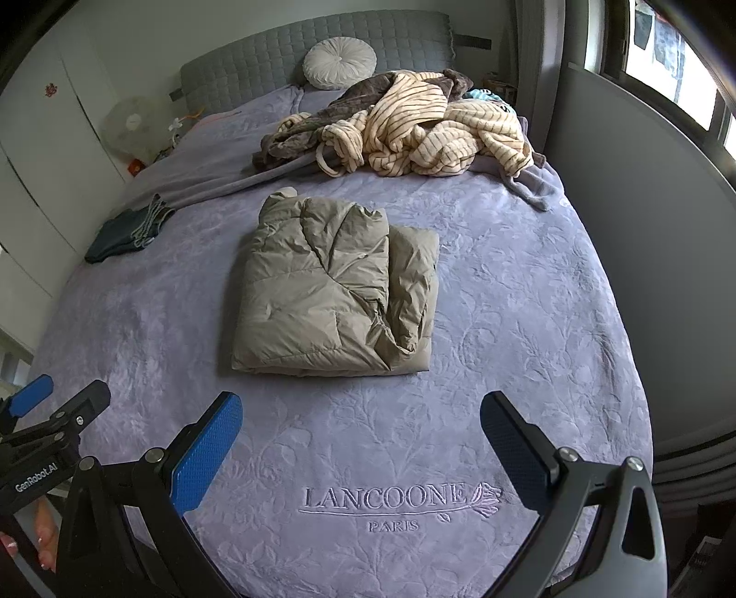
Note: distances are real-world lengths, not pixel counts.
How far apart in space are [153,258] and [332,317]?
0.62 metres

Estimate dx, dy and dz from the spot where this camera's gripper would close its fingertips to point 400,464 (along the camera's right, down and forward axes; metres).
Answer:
(0.050, 0.152, 0.188)

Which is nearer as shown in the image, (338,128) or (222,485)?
(222,485)

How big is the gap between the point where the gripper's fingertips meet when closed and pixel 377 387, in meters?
0.27

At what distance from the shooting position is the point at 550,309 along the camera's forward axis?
0.40 metres

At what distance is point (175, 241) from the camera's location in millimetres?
651

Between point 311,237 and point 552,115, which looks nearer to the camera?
point 311,237

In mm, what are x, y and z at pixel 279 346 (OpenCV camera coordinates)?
(-98, 41, 338)

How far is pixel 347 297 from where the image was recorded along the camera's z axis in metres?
0.37

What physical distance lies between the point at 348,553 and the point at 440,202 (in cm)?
64.2

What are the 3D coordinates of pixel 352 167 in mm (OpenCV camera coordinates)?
(-20, -369, 656)

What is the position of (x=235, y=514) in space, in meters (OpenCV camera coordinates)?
(-0.171, 0.275, 0.290)

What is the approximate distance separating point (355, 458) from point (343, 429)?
44 mm

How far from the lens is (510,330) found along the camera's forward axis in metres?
0.40

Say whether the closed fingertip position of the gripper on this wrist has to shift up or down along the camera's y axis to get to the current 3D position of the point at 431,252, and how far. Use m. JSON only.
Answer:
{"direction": "up", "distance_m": 0.123}

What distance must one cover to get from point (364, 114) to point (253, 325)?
556 mm

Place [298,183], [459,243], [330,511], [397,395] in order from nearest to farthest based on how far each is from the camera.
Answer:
[330,511] → [397,395] → [459,243] → [298,183]

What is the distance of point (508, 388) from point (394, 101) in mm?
655

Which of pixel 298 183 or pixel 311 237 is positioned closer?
pixel 311 237

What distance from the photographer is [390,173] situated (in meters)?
0.66

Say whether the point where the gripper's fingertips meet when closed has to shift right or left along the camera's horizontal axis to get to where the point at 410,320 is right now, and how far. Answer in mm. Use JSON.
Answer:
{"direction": "right", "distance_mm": 63}

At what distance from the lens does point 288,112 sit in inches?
41.47

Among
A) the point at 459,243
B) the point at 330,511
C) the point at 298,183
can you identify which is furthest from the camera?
the point at 298,183

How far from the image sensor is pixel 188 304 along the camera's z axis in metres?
0.52

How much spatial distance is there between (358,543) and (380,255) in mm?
379

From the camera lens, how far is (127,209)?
0.78 meters

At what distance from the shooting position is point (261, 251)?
431 mm
